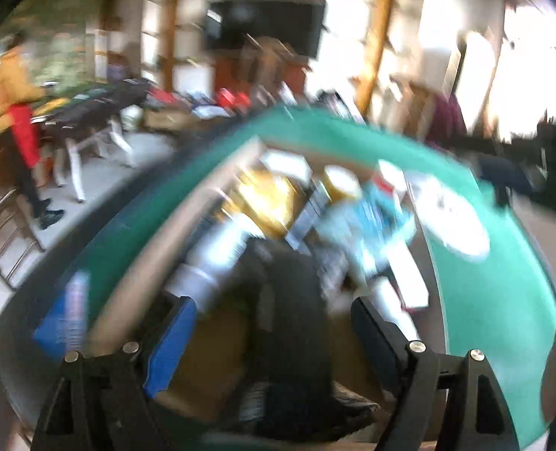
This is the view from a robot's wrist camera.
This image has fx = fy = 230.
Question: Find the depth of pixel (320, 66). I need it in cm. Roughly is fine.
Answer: 182 centimeters.

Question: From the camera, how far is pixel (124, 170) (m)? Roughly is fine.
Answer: 1.58 meters.

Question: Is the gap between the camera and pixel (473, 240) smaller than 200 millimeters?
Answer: No.

